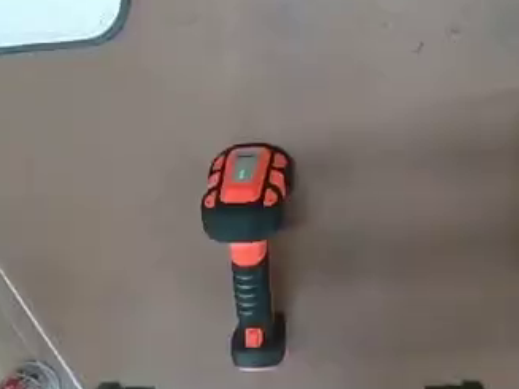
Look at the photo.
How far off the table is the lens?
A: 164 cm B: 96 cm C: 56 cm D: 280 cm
C
